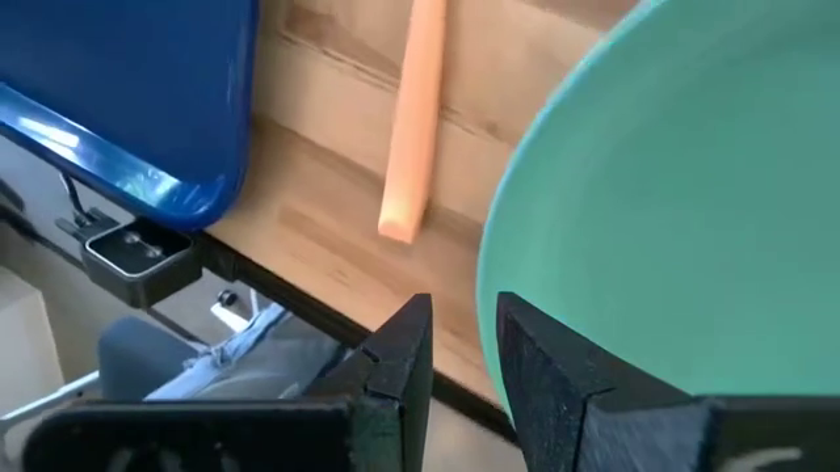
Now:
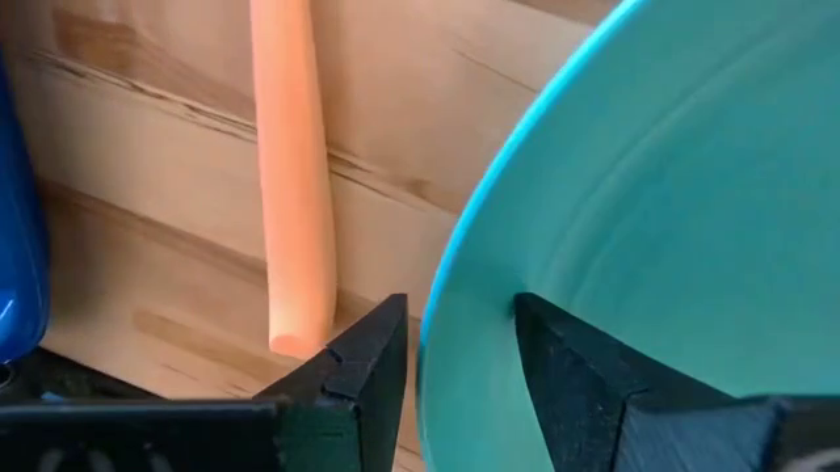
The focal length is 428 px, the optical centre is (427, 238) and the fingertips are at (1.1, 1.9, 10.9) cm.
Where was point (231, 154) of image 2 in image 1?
[376, 99]
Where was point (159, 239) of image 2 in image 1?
[314, 156]
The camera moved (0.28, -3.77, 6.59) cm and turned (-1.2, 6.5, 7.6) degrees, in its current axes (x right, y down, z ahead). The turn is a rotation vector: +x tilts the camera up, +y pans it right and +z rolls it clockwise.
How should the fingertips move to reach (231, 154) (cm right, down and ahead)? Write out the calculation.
In image 1: (376, 99)
Lens distortion: small
Without the rotation = (376, 99) rotated by (1.2, -6.5, -7.6) degrees = (306, 97)
Parallax in x = 306 - 231 = 75 px
Pixels from centre = 306 - 427 = -121 px
Depth = (focal length * move right - pixels from centre * move ahead) / parallax = (428 * 0.28 - (-121) * 6.59) / 75 = (119.84 - (-797.39)) / 75 = 917.23 / 75 = 12.2 cm
Right of the camera = (x - centre x) * depth / focal length = (231 - 427) * 12.2 / 428 = -5.6 cm
Down from the camera = (y - centre y) * depth / focal length = (154 - 238) * 12.2 / 428 = -2.4 cm
From the fingertips = (right, down, depth) - fingertips = (-5.6, -2.4, 12.2) - (1.1, 1.9, 10.9) = (-6.7, -4.3, 1.3) cm
Is that point where the fingertips would close? no
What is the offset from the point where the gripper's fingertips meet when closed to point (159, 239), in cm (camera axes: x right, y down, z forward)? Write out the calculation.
In image 1: (314, 156)
Lens distortion: small
Without the rotation = (314, 156) rotated by (1.2, -6.5, -7.6) degrees = (249, 163)
Parallax in x = 249 - 159 = 90 px
Pixels from centre = 249 - 427 = -178 px
Depth = (focal length * move right - pixels from centre * move ahead) / parallax = (428 * 0.28 - (-178) * 6.59) / 90 = (119.84 - (-1173.02)) / 90 = 1292.86 / 90 = 14.4 cm
Right of the camera: about -9.2 cm
Down from the camera: about 0.0 cm
From the fingertips = (right, down, depth) - fingertips = (-9.2, 0.0, 14.4) - (1.1, 1.9, 10.9) = (-10.3, -1.9, 3.5) cm
Is that point where the fingertips would close? no
